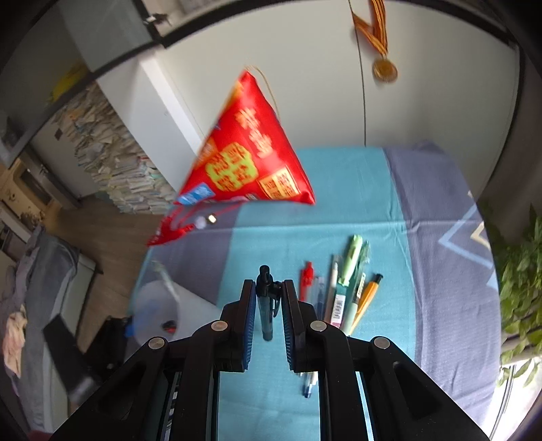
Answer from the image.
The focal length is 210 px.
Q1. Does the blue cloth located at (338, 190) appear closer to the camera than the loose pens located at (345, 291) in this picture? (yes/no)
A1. No.

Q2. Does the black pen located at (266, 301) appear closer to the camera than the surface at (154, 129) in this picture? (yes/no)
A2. Yes.

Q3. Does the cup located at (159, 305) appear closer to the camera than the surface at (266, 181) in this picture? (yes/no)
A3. Yes.

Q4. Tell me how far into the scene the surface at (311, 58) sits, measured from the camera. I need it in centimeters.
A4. Depth: 35.9 cm.

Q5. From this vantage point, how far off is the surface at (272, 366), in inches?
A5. Approximately 7.8 in.

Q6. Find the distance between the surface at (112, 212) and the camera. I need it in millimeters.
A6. Roughly 1538 mm.

